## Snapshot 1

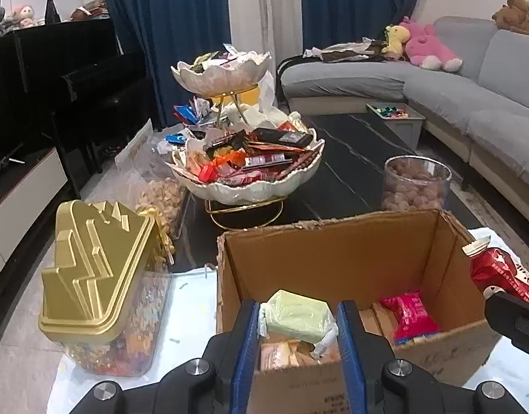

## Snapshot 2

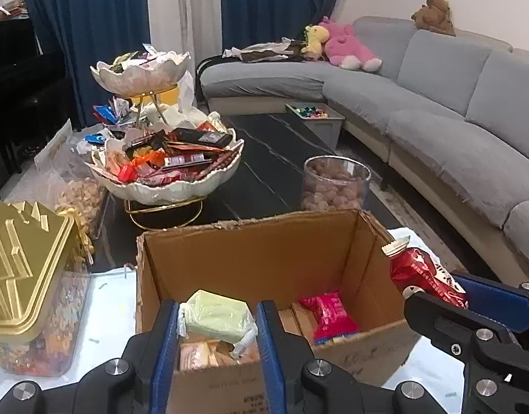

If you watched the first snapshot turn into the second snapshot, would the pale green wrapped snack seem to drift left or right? left
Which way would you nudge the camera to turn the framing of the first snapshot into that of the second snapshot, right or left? right
